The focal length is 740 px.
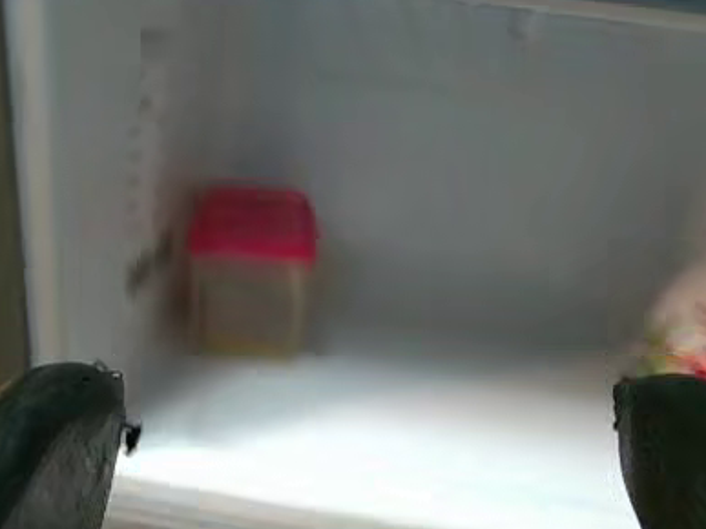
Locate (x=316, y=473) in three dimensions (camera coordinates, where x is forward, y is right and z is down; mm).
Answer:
(311, -16, 90)

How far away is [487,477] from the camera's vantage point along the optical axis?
0.322m

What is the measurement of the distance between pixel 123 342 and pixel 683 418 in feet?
0.903

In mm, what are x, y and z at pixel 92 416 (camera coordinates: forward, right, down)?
(84, -31, 18)

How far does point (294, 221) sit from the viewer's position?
39.1 centimetres

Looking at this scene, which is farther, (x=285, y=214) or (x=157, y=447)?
(x=285, y=214)

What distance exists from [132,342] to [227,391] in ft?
0.175

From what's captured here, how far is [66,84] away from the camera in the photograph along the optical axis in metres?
0.245

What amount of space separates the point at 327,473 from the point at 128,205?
142 millimetres

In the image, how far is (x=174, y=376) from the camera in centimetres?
35.8

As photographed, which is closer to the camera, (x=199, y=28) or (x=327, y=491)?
(x=327, y=491)

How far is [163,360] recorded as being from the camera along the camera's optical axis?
0.360 metres

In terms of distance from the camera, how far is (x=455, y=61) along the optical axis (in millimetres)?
419

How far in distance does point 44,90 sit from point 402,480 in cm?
20.6

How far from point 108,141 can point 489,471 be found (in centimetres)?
21.2

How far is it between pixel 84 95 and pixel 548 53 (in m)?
0.256

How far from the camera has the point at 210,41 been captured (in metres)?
0.390

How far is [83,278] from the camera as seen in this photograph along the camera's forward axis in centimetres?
27.7

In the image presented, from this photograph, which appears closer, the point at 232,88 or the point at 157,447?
the point at 157,447

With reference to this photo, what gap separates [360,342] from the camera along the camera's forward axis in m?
0.416

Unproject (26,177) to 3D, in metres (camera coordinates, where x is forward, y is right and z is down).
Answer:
(0.240, -0.108, -0.028)
